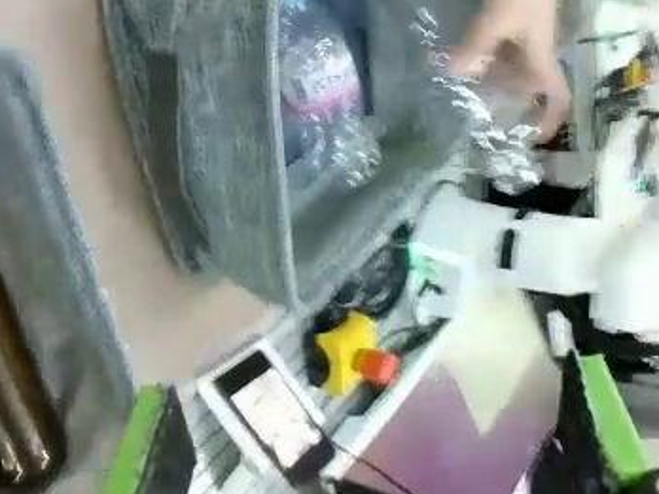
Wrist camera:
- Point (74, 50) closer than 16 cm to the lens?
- nope
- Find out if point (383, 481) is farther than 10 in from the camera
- yep
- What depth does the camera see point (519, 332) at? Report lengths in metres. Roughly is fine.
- 1.24 m
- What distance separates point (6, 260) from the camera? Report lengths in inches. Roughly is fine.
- 13 in
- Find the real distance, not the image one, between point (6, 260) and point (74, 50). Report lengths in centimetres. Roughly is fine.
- 12 cm
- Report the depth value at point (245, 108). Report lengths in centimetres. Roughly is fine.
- 33 cm
